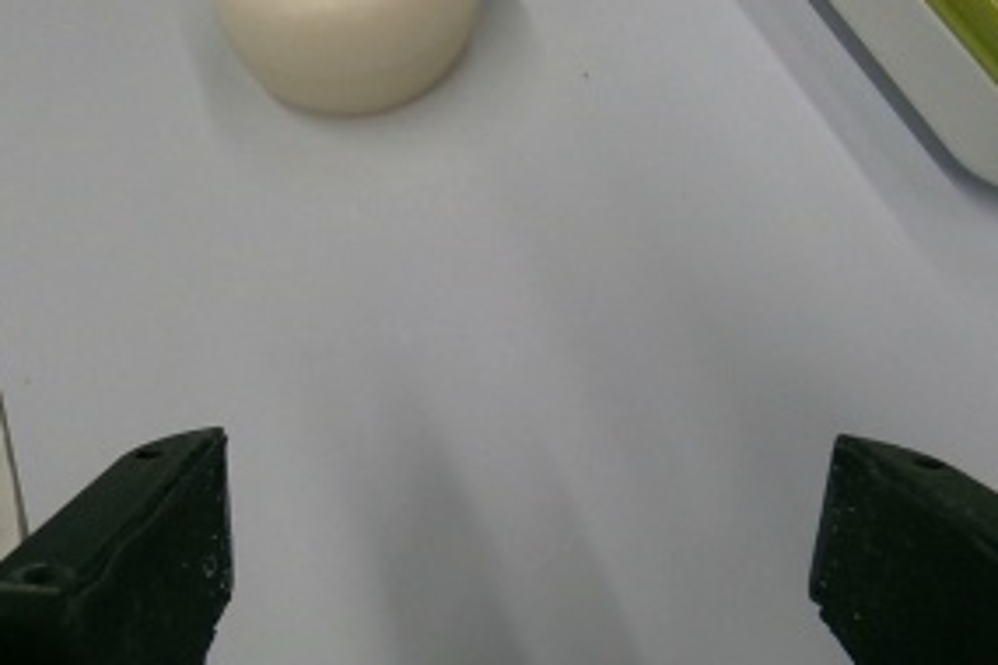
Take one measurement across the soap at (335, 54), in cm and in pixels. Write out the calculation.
Actual span: about 5.3 cm
Opposite edges: (239, 54), (460, 54)
Span in pixels = 460 - 239 = 221 px
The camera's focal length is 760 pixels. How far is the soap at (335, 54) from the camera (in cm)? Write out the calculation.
Depth = focal length * actual span / span in pixels = 760 * 5.3 / 221 = 18.2 cm
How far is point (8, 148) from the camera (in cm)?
19.8
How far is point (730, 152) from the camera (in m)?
0.18
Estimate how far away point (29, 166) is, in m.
0.20
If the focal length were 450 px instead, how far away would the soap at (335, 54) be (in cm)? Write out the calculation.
Depth = focal length * actual span / span in pixels = 450 * 5.3 / 221 = 10.8 cm
